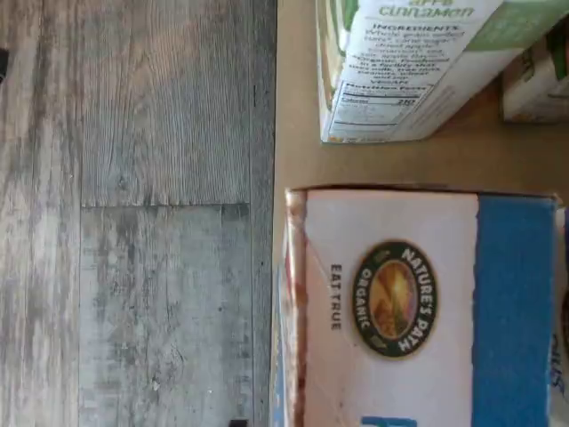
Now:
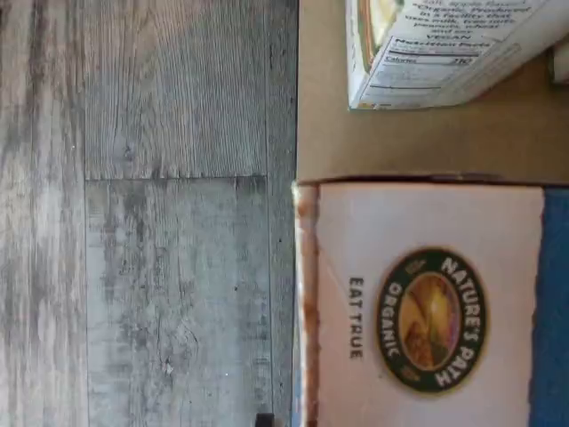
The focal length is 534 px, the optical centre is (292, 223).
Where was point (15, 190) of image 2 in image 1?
[15, 216]
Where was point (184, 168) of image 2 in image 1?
[173, 196]
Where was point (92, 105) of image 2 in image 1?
[90, 138]
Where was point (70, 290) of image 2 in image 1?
[64, 310]
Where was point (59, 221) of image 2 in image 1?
[55, 244]
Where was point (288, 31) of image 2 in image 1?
[270, 73]
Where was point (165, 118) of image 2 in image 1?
[157, 151]
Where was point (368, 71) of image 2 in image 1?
[330, 109]
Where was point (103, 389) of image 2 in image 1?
[93, 404]
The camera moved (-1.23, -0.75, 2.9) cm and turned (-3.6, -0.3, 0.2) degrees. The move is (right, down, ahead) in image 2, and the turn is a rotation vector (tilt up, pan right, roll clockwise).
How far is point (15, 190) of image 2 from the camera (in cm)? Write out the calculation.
Same point in image 1: (15, 216)
Lens distortion: small
Corrected for the turn = (15, 216) rotated by (3.6, 0.3, -0.2) degrees = (18, 183)
Shift in y = 183 − 190 = -7 px, too small to triangulate
Estimated depth ≈ 39.7 cm
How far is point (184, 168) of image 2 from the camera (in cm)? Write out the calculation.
Same point in image 1: (173, 196)
Lens distortion: small
Corrected for the turn = (173, 196) rotated by (3.6, 0.3, -0.2) degrees = (175, 163)
Shift in x = 175 − 184 = -9 px, too small to triangulate
Estimated depth ≈ 38.9 cm
